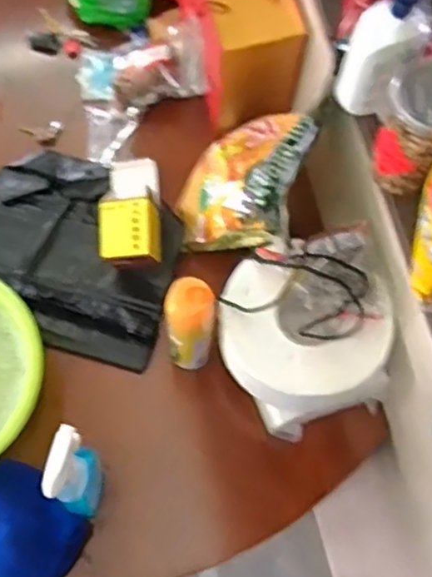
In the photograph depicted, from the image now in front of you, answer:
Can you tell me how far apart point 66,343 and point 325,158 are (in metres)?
0.485

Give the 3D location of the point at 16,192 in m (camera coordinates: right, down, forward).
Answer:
(-0.340, -0.161, 1.127)

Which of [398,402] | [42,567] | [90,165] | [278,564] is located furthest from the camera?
[278,564]

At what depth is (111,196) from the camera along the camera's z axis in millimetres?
1063

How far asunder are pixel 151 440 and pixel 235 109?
57.2 centimetres

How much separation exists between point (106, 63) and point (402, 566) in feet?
3.434

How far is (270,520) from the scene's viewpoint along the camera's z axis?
995 mm

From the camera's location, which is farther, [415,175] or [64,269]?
[64,269]

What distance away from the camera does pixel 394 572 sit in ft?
3.881

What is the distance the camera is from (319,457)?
98.4cm

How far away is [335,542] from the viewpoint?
1423 millimetres

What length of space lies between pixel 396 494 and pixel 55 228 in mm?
713

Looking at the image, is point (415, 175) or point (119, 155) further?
point (119, 155)

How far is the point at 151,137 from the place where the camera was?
1186 millimetres

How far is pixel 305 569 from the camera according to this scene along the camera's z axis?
1.618 metres

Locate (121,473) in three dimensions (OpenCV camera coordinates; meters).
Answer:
(-0.166, 0.323, 1.113)

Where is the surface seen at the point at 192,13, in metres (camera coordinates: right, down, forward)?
(-0.042, -0.449, 1.165)

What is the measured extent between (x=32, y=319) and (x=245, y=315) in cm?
32.0

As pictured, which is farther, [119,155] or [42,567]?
[119,155]

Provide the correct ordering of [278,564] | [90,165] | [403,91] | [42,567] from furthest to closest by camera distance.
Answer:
[278,564]
[90,165]
[42,567]
[403,91]

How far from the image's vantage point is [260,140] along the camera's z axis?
3.374 ft

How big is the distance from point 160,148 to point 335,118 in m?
0.309

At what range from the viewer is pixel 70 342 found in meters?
0.998
